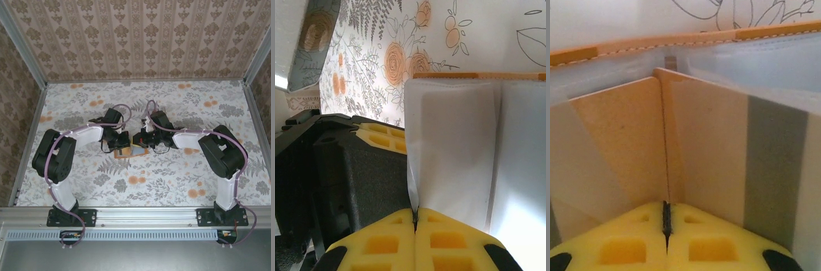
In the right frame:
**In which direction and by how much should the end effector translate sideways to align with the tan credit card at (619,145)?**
Maybe 1.3cm to the left.

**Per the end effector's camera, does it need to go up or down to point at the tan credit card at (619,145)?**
It's up.

